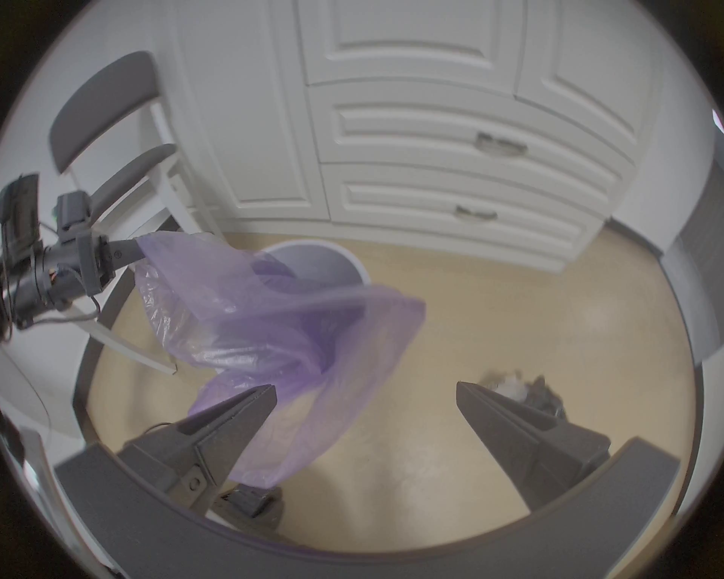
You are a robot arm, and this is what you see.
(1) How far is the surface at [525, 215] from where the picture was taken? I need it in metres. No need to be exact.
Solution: 0.39 metres from the camera.
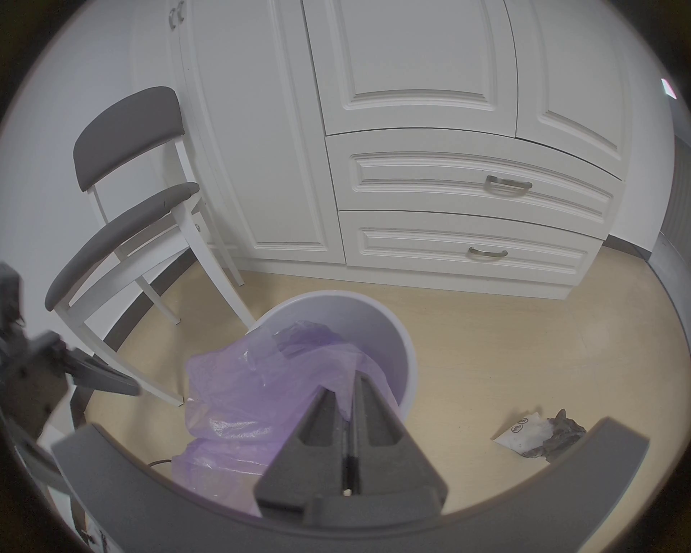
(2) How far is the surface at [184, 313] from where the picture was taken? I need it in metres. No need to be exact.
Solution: 0.63 metres from the camera.
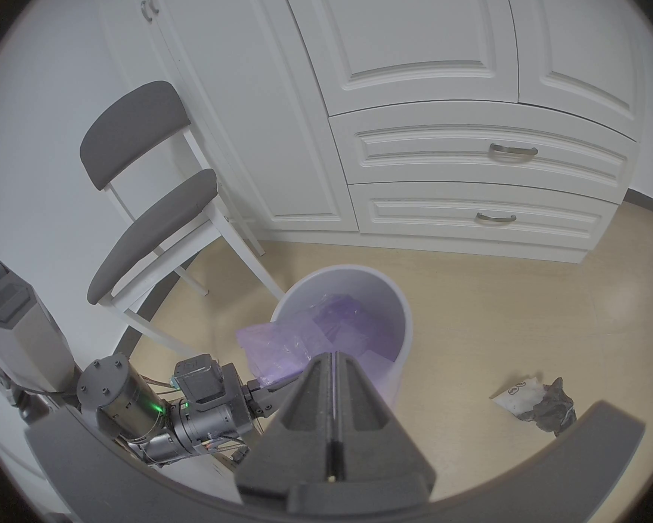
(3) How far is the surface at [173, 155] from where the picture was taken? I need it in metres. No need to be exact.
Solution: 0.61 metres from the camera.
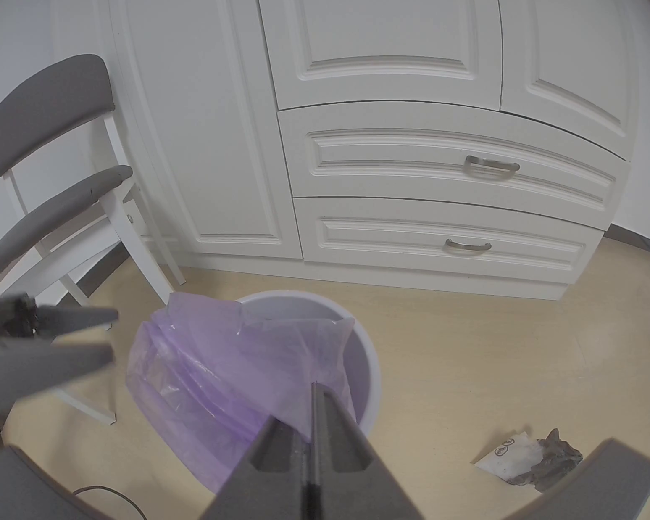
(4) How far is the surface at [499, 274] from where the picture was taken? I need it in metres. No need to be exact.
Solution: 0.47 metres from the camera.
